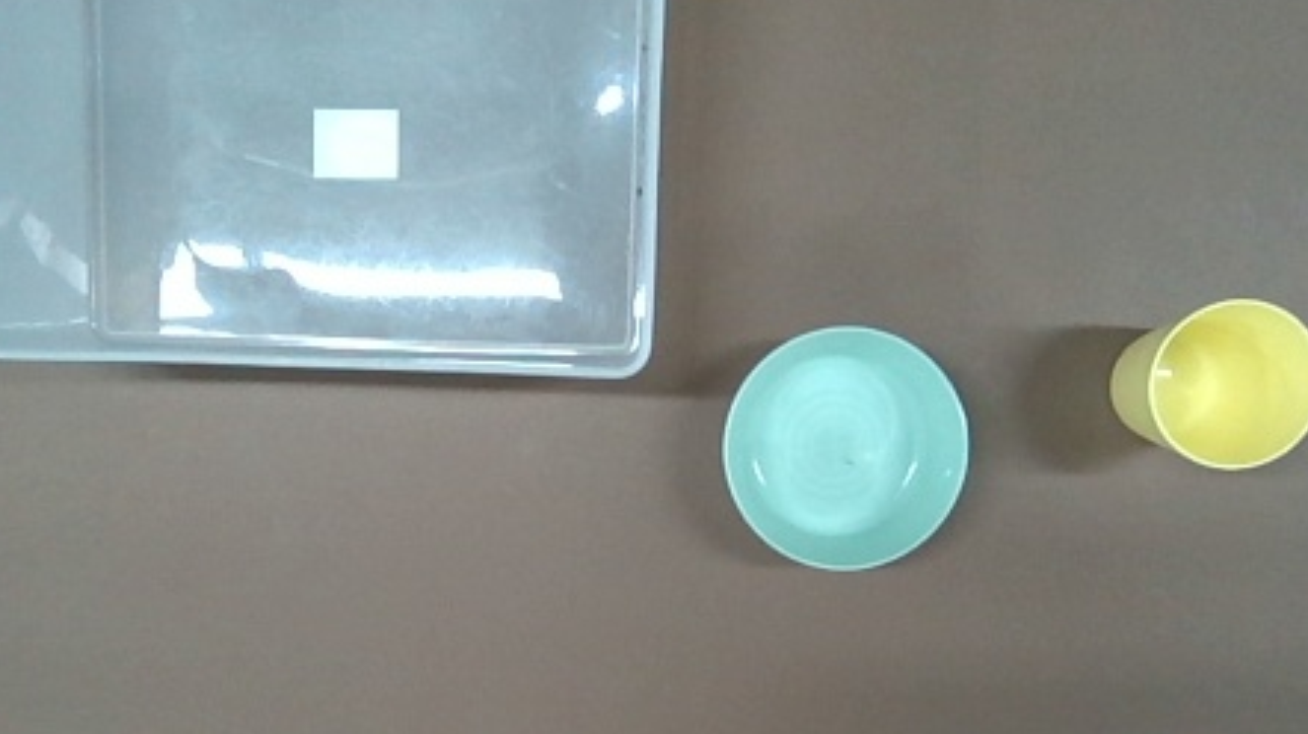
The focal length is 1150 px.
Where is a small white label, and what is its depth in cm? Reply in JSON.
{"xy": [359, 140], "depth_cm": 60.1}
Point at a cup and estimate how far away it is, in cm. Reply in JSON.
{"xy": [1226, 389], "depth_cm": 57.7}
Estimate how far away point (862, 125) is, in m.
0.586
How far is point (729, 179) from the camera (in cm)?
59.3
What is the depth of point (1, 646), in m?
0.649
